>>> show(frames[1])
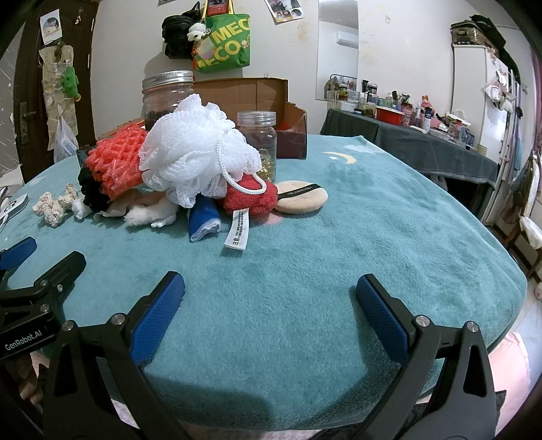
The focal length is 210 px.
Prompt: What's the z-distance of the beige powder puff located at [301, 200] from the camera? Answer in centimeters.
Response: 17.2 centimetres

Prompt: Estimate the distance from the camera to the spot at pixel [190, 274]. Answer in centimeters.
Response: 11.6 centimetres

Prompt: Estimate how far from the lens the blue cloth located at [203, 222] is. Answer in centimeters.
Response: 14.1 centimetres

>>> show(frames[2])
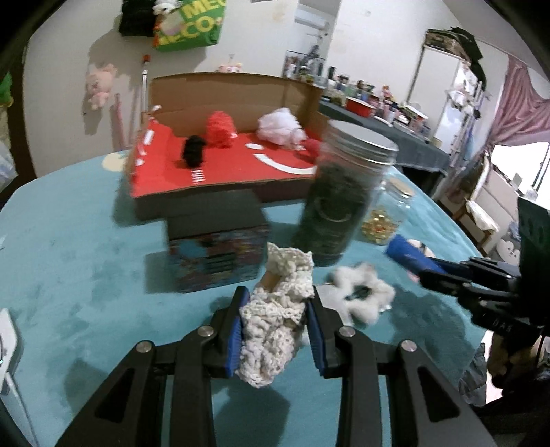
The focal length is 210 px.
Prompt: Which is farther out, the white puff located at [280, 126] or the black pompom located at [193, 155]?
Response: The white puff

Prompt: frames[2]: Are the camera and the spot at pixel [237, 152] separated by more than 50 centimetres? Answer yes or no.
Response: No

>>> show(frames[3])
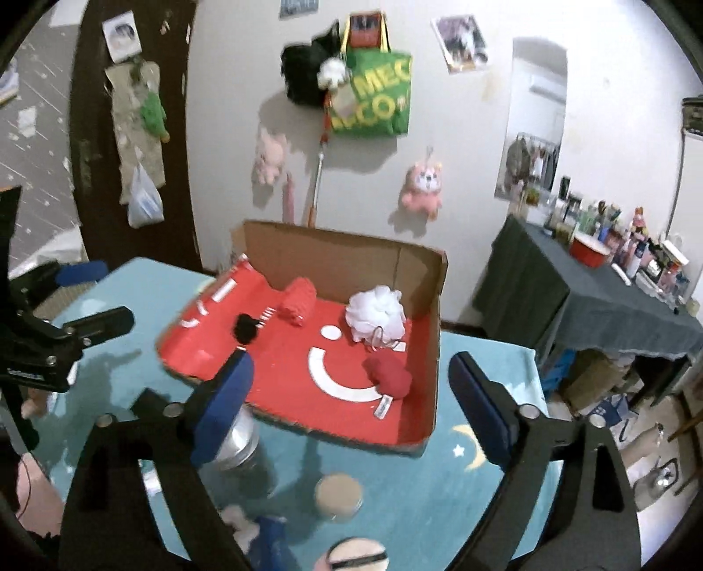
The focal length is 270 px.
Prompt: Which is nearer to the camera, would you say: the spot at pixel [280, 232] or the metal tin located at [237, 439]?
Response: The metal tin located at [237, 439]

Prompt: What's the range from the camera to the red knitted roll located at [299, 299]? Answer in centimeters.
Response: 42.0 centimetres

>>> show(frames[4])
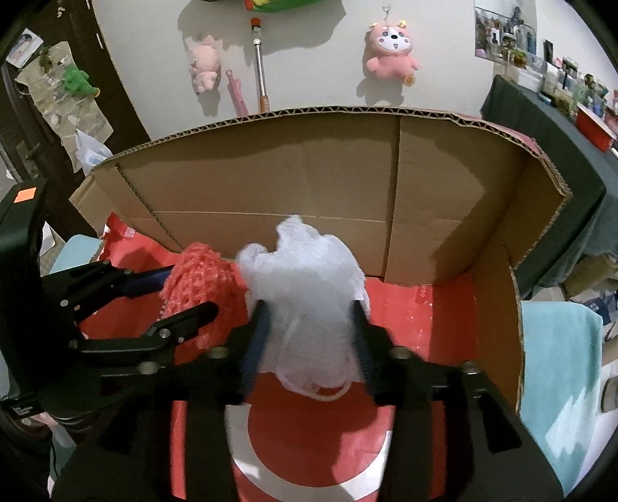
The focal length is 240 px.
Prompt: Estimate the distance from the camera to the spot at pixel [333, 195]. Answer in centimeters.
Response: 12.9 centimetres

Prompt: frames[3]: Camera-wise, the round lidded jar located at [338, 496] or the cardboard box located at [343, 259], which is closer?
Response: The round lidded jar

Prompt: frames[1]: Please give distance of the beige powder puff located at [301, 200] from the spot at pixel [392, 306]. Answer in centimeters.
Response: 11.5 centimetres

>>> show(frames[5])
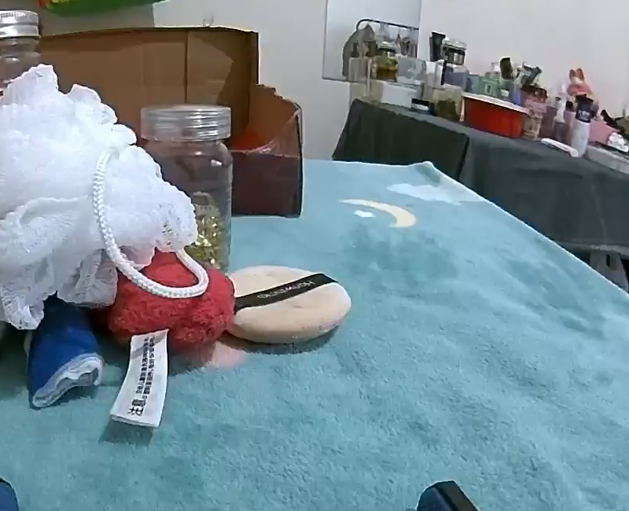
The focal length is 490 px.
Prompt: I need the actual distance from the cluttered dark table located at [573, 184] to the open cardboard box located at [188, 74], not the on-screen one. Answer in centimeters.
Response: 77.0 centimetres

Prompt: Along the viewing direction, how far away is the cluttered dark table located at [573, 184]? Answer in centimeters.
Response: 89.1 centimetres

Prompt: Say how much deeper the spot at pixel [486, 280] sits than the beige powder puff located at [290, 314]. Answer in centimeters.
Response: 9.0 centimetres

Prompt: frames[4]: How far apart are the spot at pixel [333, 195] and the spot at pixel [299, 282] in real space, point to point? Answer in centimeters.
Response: 5.0 centimetres

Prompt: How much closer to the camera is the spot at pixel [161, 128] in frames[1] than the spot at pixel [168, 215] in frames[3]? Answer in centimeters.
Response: 121.8 centimetres

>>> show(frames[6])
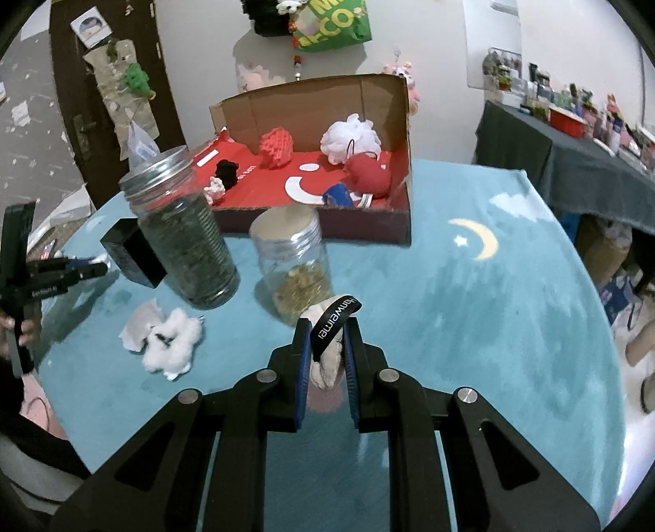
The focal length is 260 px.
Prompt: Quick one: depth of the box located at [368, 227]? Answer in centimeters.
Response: 22.0 centimetres

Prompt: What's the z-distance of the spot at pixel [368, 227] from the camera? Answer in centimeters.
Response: 22.0 centimetres

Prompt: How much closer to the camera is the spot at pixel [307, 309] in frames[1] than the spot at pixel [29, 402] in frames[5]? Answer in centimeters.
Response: 2.5 centimetres

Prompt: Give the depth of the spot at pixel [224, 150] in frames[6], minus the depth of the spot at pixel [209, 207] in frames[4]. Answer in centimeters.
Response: 27.2 centimetres

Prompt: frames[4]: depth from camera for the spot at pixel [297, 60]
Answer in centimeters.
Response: 72.2 centimetres

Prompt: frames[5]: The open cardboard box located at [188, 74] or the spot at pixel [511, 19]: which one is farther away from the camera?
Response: The spot at pixel [511, 19]

